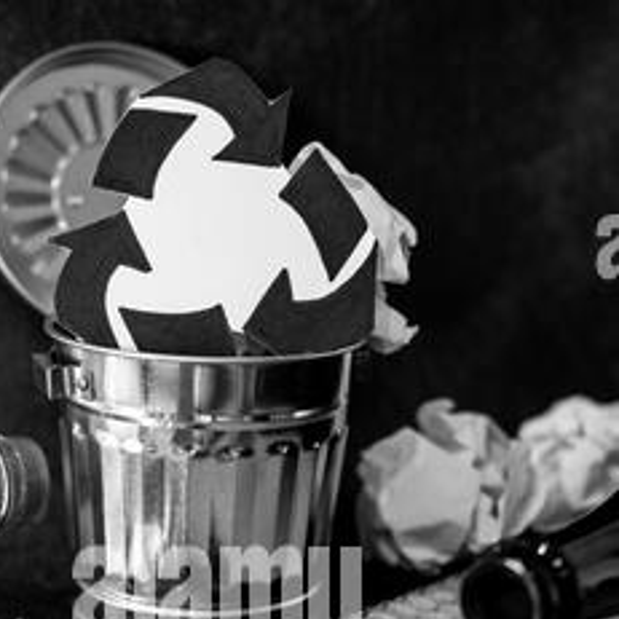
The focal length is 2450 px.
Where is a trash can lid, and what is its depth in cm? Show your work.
Pixel: (54, 154)
Opposite edges: (1, 269), (105, 44)
Apparent size = √((105 - 1)² + (269 - 44)²) = 248 px
True size ≈ 8.2 cm
Depth = focal length · true size / apparent size = 2450 · 8.2 / 248 = 81.0 cm
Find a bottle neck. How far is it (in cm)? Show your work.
Pixel: (9, 480)
Opposite edges: (4, 438), (12, 526)
Apparent size = √((12 - 4)² + (526 - 438)²) = 88 px
True size ≈ 2.8 cm
Depth = focal length · true size / apparent size = 2450 · 2.8 / 88 = 78.0 cm
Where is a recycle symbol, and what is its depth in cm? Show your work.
Pixel: (218, 231)
Opposite edges: (95, 183), (373, 296)
Apparent size = √((373 - 95)² + (296 - 183)²) = 300 px
True size ≈ 9.2 cm
Depth = focal length · true size / apparent size = 2450 · 9.2 / 300 = 75.1 cm
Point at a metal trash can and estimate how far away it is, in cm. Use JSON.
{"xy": [194, 486], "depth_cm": 76.1}
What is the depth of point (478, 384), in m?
0.928
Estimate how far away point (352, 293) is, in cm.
76.4
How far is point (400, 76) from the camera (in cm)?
86.8
